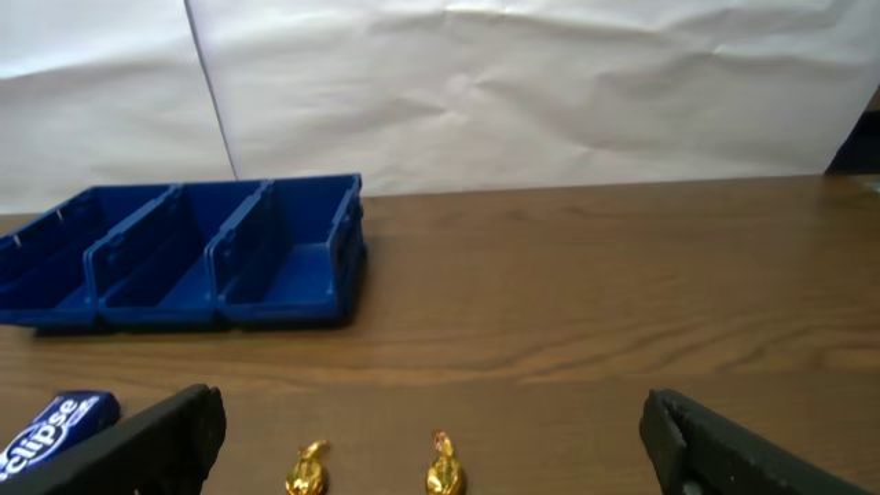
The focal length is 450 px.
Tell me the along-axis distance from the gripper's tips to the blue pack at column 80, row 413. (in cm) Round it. 12 cm.
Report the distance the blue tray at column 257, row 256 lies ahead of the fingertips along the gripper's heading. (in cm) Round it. 29 cm.
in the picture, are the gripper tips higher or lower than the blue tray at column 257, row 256 Lower.
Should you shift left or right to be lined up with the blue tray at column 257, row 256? Left.
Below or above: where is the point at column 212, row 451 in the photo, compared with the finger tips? Below.
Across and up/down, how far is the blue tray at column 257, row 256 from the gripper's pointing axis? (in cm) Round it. 17 cm to the left and 13 cm down.
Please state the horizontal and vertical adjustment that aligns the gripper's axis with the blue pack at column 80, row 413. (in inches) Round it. 9 in to the left and 6 in down.
